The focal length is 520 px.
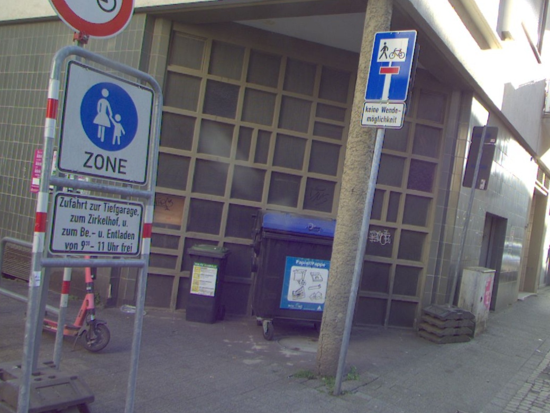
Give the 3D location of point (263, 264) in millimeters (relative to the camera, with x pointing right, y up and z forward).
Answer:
(-121, -675, 6337)

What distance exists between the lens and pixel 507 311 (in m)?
10.9

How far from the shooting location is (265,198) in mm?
7160

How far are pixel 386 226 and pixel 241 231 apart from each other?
203cm

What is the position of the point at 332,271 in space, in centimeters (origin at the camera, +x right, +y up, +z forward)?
(70, -75, 615)

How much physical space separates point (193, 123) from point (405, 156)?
2.98 metres

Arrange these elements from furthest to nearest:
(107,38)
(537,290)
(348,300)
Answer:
1. (537,290)
2. (348,300)
3. (107,38)

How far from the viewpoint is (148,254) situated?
338cm

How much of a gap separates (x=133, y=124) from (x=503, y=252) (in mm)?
9333

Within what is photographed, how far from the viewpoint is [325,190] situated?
7.32m

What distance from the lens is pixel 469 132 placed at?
755 centimetres

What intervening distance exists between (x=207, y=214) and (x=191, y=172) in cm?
56

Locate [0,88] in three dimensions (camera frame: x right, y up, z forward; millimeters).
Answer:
(-4169, 1739, 8686)

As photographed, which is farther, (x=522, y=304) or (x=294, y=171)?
(x=522, y=304)

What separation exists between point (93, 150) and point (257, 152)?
4271mm

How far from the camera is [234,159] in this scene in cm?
709

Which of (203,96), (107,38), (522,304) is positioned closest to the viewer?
(107,38)

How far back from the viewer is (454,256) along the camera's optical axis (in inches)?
300

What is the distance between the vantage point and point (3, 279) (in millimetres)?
8135

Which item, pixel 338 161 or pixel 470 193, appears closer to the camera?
pixel 338 161

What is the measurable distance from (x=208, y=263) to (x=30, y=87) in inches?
156

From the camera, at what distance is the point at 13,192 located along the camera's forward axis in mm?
8259

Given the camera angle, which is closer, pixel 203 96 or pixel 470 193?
pixel 203 96
